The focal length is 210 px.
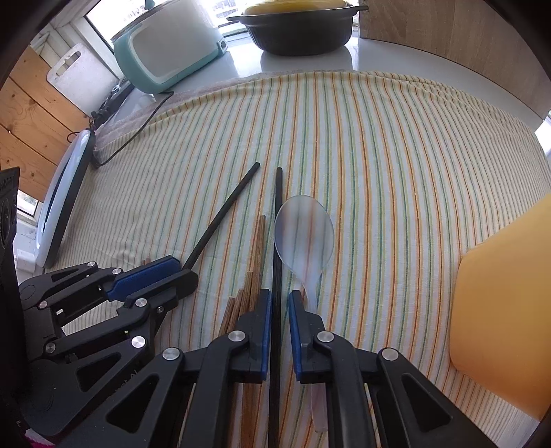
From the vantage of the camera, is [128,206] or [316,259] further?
[128,206]

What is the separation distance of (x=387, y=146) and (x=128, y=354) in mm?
208

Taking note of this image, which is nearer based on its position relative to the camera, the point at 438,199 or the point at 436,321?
the point at 436,321

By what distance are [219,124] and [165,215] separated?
10.2 centimetres

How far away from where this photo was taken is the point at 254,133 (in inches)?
6.63

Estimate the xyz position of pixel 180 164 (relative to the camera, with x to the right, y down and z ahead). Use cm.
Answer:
(-9.1, -7.0, 17.6)

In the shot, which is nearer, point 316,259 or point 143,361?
point 143,361

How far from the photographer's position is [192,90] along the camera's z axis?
222 millimetres

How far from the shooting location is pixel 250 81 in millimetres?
196

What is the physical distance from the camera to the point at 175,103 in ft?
0.71

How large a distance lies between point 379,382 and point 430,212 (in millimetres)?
119

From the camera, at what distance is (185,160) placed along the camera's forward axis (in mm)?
177

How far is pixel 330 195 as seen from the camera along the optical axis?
0.456ft

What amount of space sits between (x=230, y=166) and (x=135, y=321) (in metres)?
0.13

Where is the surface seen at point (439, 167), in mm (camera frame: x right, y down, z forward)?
(132, -58, 127)

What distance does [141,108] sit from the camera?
250mm

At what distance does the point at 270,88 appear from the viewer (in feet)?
0.60

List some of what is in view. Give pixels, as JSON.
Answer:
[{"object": "yellow container", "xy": [499, 310]}, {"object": "clear plastic spoon", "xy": [305, 234]}]
